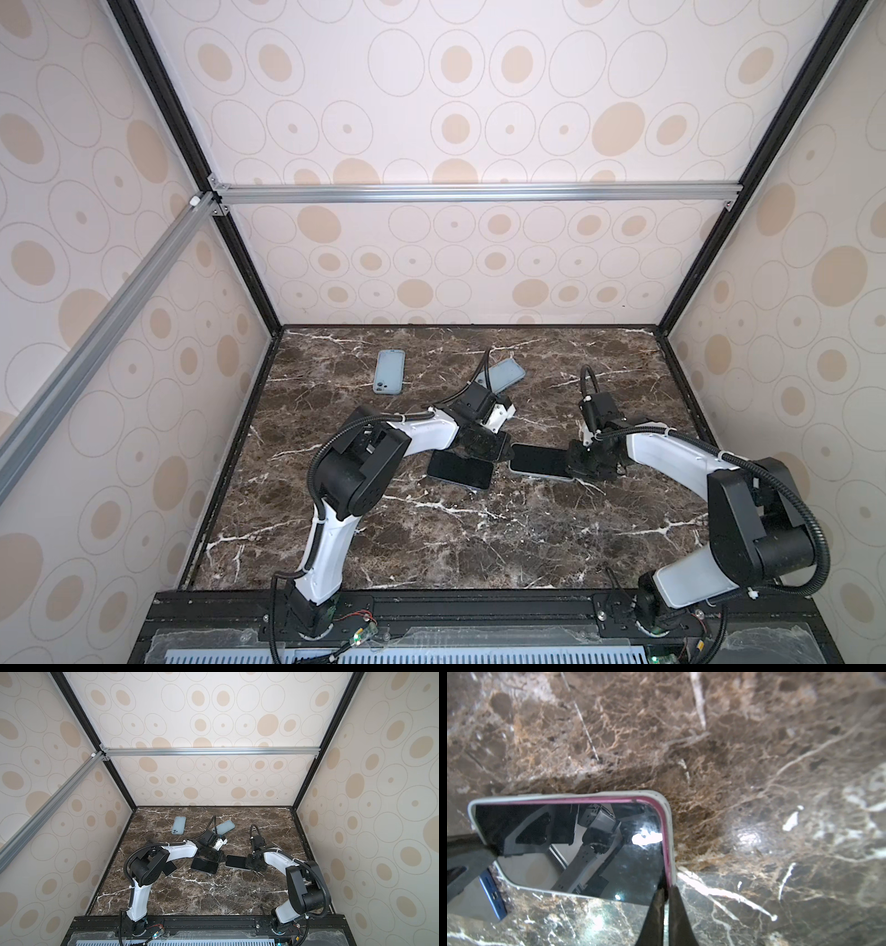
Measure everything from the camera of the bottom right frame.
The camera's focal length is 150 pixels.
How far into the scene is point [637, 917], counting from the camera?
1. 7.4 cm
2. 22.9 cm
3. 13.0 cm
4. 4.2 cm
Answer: 3
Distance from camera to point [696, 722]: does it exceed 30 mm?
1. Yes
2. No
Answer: 1
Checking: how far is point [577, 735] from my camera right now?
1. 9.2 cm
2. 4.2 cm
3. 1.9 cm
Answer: 1
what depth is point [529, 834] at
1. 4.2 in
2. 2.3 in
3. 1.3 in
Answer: 1
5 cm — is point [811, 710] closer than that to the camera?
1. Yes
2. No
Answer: 2
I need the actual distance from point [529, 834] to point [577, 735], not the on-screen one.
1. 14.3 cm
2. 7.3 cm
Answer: 2
